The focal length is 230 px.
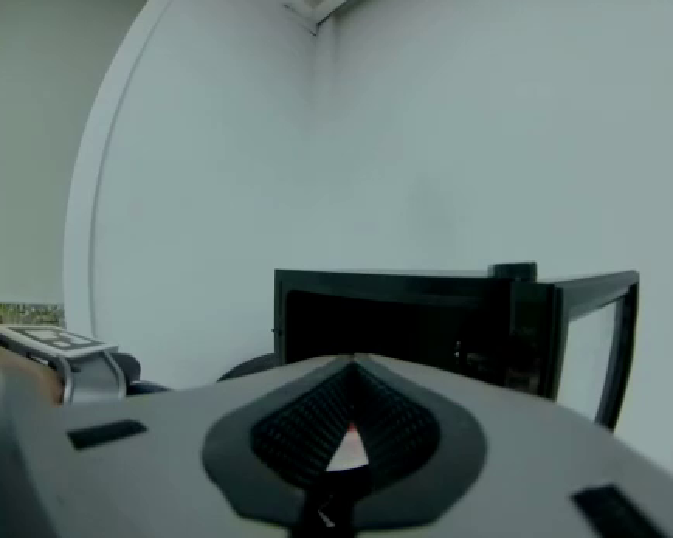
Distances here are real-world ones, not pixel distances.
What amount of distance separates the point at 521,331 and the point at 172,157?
3.628 feet

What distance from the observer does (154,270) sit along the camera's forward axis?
755mm

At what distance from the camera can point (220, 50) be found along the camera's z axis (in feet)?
2.626

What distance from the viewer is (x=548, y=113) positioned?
1.582 ft

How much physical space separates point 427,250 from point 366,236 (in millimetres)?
262

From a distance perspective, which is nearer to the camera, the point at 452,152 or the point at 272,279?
the point at 452,152

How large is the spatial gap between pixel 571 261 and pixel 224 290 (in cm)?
123.2

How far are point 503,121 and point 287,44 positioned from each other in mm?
1326

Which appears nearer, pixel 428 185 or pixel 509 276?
pixel 509 276

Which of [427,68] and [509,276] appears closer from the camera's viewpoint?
[509,276]

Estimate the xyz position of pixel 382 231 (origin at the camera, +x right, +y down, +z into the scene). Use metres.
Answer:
(0.183, -0.147, 0.914)

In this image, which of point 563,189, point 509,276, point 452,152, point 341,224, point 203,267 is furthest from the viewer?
point 341,224

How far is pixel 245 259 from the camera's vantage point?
3.270 feet

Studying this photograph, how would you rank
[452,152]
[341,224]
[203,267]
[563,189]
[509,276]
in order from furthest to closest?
[341,224] > [203,267] > [452,152] > [563,189] > [509,276]

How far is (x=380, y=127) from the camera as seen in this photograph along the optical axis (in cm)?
90.3

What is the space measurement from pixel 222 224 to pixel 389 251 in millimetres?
695

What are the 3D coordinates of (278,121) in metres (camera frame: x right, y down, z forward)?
(-0.316, -0.752, 1.057)

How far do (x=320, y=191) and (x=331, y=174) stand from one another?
101 mm

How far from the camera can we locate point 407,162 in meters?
0.834

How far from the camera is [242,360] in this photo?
38.82 inches

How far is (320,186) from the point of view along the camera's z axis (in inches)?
43.86

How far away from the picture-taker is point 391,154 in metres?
0.875

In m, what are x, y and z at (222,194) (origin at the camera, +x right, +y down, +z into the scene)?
(-0.486, -0.302, 0.910)
